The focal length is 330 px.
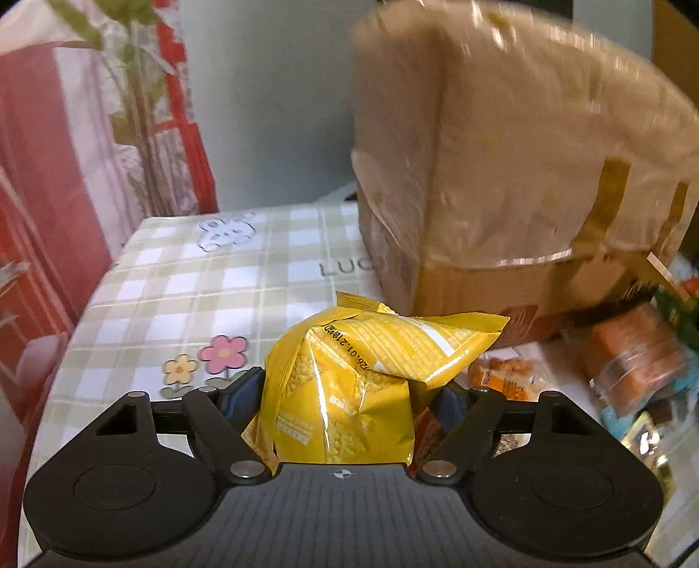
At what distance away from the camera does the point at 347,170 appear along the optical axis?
1.549m

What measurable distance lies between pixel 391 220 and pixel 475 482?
0.164 metres

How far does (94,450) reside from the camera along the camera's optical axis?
53 millimetres

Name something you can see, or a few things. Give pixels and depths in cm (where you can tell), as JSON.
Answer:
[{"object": "orange packet", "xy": [503, 376], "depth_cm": 19.3}, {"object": "tall taped cardboard box", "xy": [503, 174], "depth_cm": 13.3}, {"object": "crumpled yellow snack bag", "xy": [350, 393], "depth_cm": 11.3}, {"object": "checked tablecloth", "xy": [175, 284], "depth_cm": 31.0}, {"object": "brown wrapped loaf", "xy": [634, 354]}]

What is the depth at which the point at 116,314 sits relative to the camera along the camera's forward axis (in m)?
0.278

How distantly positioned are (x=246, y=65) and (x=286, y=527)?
3.966ft

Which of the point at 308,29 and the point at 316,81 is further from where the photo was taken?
the point at 316,81

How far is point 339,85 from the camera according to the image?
1235mm

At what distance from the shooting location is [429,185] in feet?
0.462

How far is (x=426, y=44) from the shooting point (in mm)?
103

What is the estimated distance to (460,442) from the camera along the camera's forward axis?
0.069m

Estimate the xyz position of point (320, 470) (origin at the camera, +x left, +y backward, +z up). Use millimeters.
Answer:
(5, -60, -36)

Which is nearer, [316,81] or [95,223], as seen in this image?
[95,223]

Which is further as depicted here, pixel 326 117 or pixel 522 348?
pixel 326 117

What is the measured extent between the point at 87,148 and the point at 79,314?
0.713ft

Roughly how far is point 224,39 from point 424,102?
3.473 ft

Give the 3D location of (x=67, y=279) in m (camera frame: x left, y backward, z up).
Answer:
(0.334, -0.287, 0.020)

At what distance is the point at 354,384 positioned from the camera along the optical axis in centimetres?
11.4
